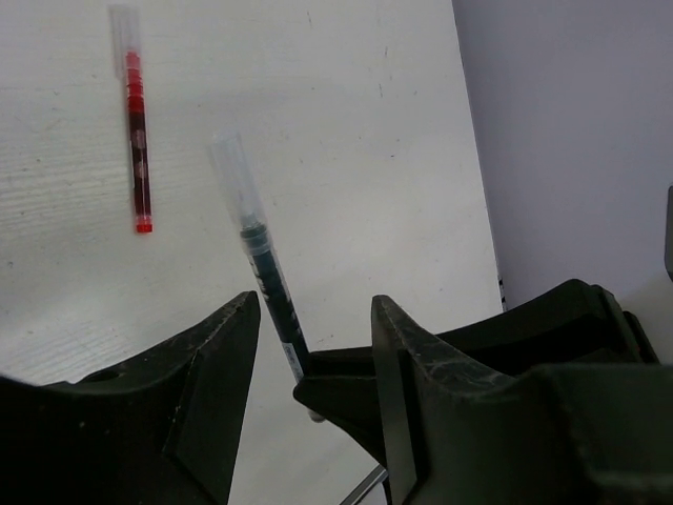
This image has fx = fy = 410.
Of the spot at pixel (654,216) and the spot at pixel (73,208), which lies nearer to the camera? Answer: The spot at pixel (73,208)
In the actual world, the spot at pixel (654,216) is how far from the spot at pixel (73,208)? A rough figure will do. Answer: 0.62 meters
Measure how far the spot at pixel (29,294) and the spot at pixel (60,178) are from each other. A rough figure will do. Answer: 0.07 meters
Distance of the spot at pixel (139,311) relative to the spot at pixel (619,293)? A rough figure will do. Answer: 0.60 meters
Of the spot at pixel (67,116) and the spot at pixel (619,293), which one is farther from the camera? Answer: The spot at pixel (619,293)
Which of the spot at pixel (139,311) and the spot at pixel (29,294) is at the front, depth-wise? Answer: The spot at pixel (29,294)
